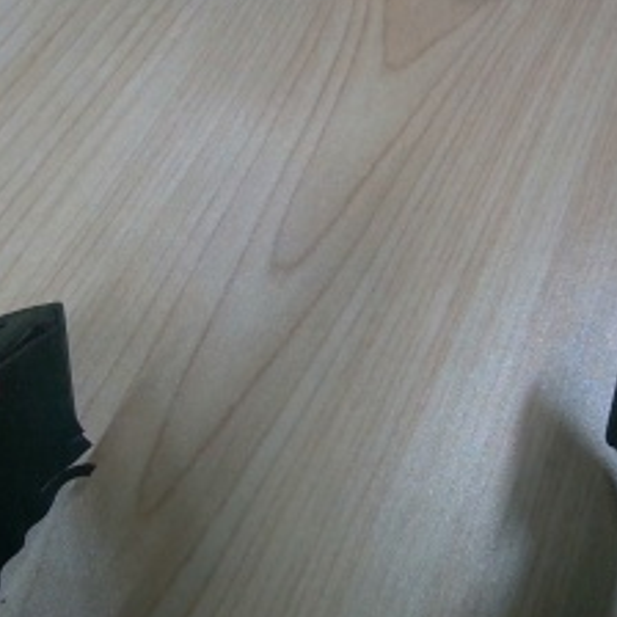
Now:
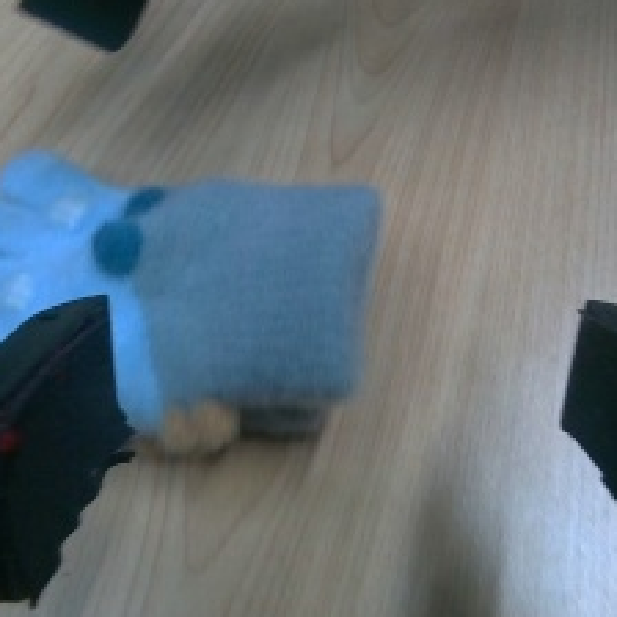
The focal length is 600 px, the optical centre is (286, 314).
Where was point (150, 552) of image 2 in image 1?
[345, 53]
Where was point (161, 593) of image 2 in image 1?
[357, 82]
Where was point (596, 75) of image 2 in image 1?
out of view
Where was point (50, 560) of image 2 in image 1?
on the gripper
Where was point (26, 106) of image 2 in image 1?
out of view
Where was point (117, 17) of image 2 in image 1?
moved
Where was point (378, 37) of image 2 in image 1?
out of view
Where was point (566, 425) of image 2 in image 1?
on the gripper
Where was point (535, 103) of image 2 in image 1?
out of view
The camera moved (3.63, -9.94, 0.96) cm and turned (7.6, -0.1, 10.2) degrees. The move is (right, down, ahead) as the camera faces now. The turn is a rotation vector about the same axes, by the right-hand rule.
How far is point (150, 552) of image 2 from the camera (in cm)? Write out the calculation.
Match in image 1: (345, 53)
Lens distortion: small
With the camera's turn undone = (345, 53) rotated by (-7.6, 0.1, -10.2) degrees = (305, 137)
Disparity in y = 137 - 552 = -415 px
Pixels from centre = 137 - 314 = -177 px
Depth = (focal length · move down - pixels from centre · move ahead) / disparity = (600 · (-9.94) - (-177) · 0.96) / (-415) = (-5964 - (-169.92)) / (-415) = -5794.08 / (-415) = 14.0 cm
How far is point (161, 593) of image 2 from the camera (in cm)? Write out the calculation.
Match in image 1: (357, 82)
Lens distortion: small
With the camera's turn undone = (357, 82) rotated by (-7.6, 0.1, -10.2) degrees = (321, 161)
Disparity in y = 161 - 593 = -432 px
Pixels from centre = 161 - 314 = -153 px
Depth = (focal length · move down - pixels from centre · move ahead) / disparity = (600 · (-9.94) - (-153) · 0.96) / (-432) = (-5964 - (-146.88)) / (-432) = -5817.12 / (-432) = 13.5 cm
